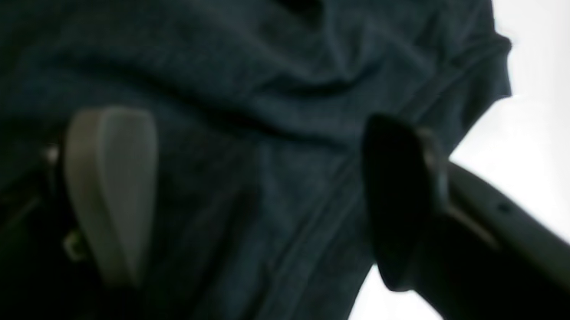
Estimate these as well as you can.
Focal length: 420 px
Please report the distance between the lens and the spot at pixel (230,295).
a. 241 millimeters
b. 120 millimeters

b

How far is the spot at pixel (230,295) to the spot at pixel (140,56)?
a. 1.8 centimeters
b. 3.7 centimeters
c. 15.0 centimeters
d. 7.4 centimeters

d

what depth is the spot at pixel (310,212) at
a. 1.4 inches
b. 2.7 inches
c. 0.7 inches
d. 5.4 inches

d

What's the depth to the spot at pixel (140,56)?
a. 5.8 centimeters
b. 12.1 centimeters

b

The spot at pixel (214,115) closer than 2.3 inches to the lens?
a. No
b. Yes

a

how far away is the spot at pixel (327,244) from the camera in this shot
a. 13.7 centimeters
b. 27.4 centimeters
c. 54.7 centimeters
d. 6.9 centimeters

a

